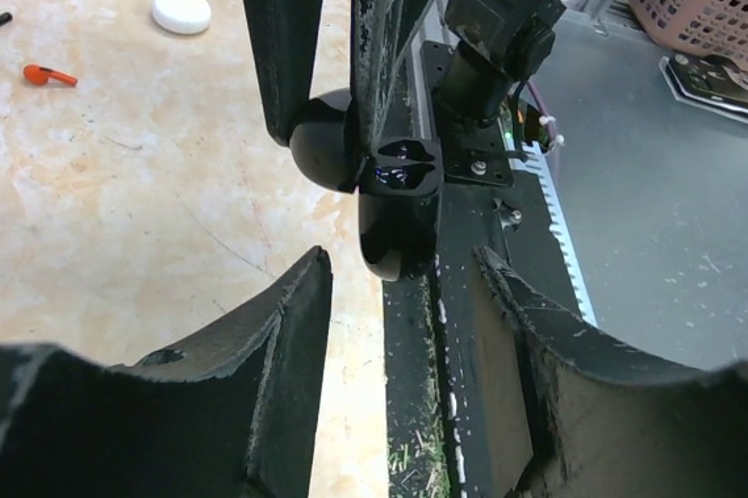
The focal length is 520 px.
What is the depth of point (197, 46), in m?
0.45
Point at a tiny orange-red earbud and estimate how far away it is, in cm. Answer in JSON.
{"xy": [37, 74], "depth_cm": 36.5}
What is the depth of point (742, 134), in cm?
67.7
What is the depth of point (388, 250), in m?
0.12
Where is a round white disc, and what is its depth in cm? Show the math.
Position in the image: (179, 9)
Edges: (151, 11), (210, 11)
Apparent size = 210 - 151 = 59 px
Real size ~ 4.9 cm
Depth = focal length * real size / apparent size = 520 * 4.9 / 59 = 43.2 cm
